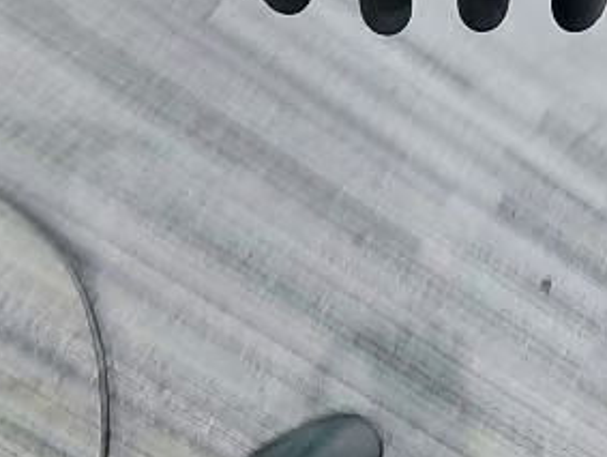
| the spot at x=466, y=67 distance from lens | 65.4 cm |
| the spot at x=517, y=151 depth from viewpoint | 64.2 cm |
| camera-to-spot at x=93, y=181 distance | 62.6 cm |
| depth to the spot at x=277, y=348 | 60.3 cm |
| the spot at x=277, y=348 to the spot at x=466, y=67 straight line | 32.7 cm |
